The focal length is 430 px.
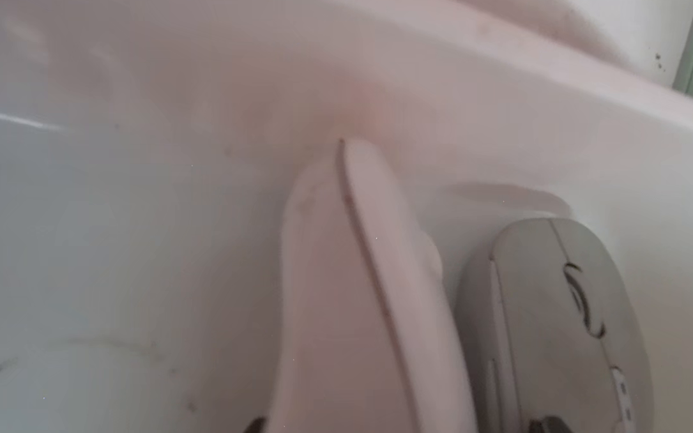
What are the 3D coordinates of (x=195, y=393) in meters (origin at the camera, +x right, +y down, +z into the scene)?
(-0.034, 0.038, 0.109)

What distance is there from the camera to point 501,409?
0.087 m

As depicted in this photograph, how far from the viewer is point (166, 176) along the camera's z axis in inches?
4.08

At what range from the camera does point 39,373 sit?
0.100m

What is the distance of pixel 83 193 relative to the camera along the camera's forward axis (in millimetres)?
101

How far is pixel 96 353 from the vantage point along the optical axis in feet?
0.338

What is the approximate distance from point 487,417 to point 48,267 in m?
0.095

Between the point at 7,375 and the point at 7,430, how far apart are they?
0.033 ft

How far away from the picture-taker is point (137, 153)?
102 mm

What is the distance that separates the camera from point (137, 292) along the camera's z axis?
0.343 feet

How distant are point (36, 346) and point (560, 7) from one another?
17.7 cm

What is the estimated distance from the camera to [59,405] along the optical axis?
3.99 inches

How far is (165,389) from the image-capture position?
107mm

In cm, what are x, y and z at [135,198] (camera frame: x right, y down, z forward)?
(-4.5, -0.4, 10.3)

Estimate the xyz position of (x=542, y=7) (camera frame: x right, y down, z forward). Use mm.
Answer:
(71, -71, 143)
